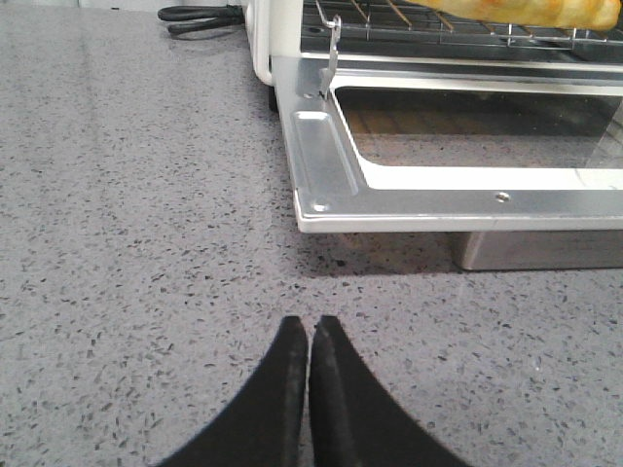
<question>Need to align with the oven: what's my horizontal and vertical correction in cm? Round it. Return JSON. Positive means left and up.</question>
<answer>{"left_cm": -9, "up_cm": 1}</answer>
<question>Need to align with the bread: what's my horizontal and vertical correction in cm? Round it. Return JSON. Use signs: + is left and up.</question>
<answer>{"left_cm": -13, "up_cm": 8}</answer>
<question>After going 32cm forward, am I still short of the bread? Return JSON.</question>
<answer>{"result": false}</answer>
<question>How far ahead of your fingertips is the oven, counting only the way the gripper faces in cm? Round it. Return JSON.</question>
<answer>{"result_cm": 24}</answer>
